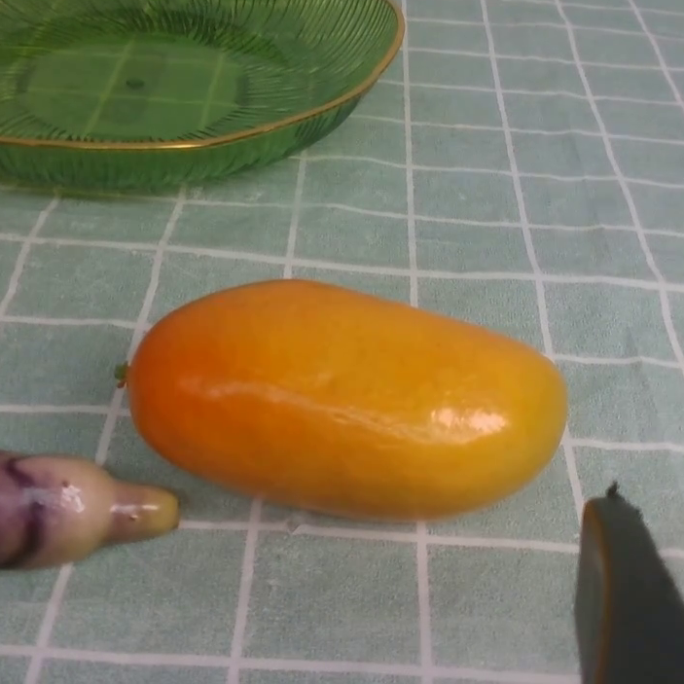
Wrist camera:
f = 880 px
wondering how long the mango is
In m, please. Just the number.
0.112
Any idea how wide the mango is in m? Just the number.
0.059
